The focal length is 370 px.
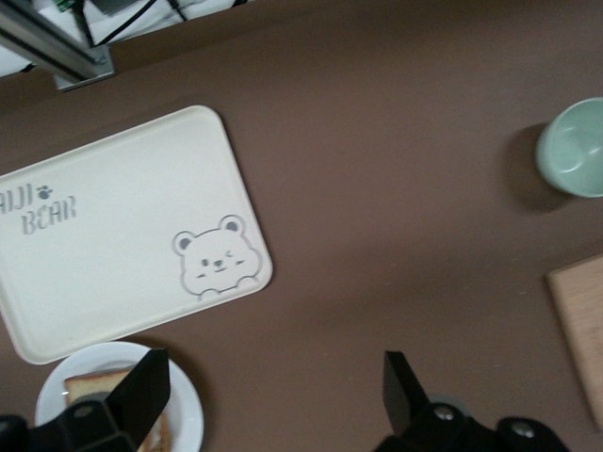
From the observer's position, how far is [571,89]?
49.2 centimetres

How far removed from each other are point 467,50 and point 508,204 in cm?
21.9

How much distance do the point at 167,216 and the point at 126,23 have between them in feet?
0.898

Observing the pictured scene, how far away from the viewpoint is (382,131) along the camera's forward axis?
501 millimetres

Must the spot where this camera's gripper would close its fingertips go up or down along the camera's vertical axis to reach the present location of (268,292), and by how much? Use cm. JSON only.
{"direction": "down", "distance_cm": 3.2}

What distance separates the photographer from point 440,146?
0.500m

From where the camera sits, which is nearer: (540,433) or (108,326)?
(540,433)

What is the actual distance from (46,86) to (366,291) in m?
0.535

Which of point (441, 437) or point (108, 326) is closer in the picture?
point (441, 437)

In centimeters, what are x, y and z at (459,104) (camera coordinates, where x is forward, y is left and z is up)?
(49.7, -21.3, 17.0)

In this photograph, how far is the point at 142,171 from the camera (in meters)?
0.507

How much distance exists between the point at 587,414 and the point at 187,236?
2.021ft

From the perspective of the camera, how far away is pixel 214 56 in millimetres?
502

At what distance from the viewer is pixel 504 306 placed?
1.663 ft

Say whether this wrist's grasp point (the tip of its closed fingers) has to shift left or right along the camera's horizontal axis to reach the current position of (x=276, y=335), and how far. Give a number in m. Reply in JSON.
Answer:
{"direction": "left", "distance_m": 0.028}

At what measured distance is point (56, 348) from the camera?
1.712ft

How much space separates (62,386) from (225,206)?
331 millimetres

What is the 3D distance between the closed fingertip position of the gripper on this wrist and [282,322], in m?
0.360

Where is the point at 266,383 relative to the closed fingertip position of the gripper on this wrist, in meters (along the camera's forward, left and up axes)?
(0.356, 0.043, -0.164)

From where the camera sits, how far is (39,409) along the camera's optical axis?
1.610 feet

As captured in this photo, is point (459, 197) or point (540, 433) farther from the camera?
point (459, 197)

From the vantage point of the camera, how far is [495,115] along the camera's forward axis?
496mm

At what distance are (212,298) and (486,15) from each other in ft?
1.783

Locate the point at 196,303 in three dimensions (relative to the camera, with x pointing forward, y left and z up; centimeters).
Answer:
(51.4, 15.1, -10.8)

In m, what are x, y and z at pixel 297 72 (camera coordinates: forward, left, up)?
(0.501, 0.009, 0.214)
